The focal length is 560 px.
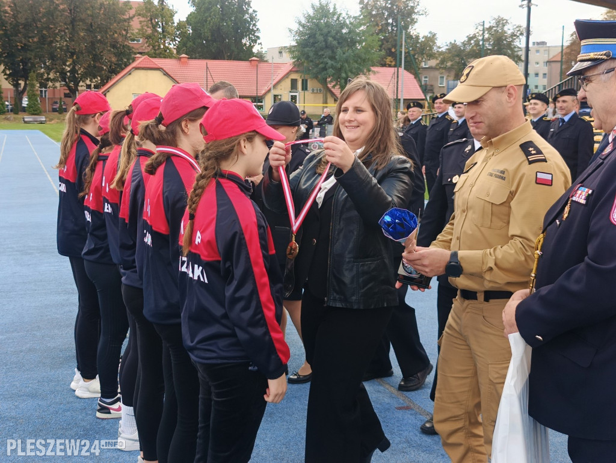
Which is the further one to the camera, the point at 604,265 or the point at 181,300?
the point at 181,300

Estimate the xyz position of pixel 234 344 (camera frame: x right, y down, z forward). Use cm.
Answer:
(-31, 47, 234)

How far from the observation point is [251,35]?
79.9 metres

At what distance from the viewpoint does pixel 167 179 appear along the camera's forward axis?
274cm

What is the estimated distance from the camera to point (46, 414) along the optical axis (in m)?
3.89

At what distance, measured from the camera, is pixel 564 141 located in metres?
10.3

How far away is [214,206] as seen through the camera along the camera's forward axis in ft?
7.66

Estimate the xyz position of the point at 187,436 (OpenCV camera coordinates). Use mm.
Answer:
(-574, 983, 2686)

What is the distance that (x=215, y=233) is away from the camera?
2301mm

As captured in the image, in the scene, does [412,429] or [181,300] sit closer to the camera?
[181,300]

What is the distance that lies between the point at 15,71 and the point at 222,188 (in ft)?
234

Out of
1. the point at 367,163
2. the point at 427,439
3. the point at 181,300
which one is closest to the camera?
the point at 181,300

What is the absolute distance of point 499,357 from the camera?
2.64m

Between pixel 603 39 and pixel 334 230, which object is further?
pixel 334 230

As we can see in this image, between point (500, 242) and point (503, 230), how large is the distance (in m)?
0.06

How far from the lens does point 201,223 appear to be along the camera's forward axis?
7.70ft

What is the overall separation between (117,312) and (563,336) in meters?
2.86

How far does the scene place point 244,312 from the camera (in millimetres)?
2277

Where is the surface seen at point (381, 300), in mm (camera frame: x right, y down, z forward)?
(364, 346, 2793)

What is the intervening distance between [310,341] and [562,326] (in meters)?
1.49

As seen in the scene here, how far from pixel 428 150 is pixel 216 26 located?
7305 cm

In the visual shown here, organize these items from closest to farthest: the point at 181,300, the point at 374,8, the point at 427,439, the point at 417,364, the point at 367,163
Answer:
the point at 181,300 < the point at 367,163 < the point at 427,439 < the point at 417,364 < the point at 374,8

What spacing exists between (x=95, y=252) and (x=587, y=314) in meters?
3.03
